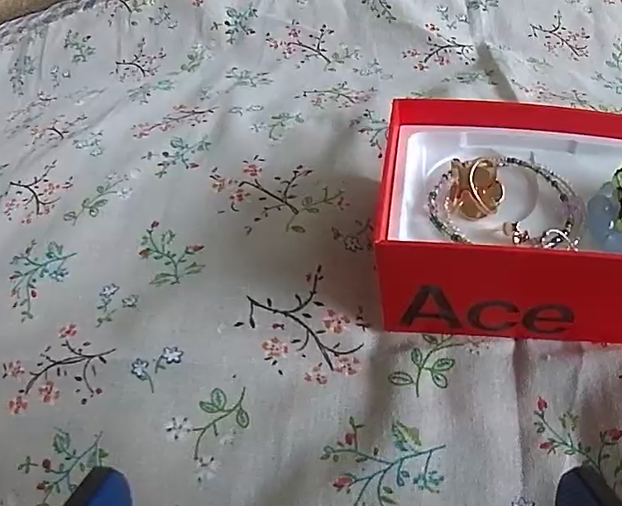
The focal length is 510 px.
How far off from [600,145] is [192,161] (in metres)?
0.225

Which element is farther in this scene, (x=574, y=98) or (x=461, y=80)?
(x=461, y=80)

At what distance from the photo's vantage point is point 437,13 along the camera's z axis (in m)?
0.394

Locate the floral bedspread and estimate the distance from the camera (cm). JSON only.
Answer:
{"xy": [278, 387], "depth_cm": 19.7}

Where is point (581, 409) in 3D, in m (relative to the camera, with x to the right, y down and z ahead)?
(0.107, 0.059, 0.174)

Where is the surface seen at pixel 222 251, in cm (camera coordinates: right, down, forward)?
(-4.3, -0.1, 24.7)

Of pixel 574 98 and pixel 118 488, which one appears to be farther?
pixel 574 98

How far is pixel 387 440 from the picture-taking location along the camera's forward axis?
178 mm

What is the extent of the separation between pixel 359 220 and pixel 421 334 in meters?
0.068

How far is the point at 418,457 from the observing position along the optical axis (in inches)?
6.78

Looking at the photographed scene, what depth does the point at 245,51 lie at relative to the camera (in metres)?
0.420

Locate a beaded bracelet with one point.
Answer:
[527,221]

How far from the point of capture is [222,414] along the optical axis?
19.2 cm

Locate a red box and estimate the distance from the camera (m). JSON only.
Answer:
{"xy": [576, 304], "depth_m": 0.175}

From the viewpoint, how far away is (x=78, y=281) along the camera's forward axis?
25.0cm

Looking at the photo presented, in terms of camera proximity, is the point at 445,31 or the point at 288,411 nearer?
the point at 288,411

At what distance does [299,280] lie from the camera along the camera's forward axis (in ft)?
0.741

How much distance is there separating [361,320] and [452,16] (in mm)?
311

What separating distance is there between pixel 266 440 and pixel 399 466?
2.03 inches

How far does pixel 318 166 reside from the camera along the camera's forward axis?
0.926 ft
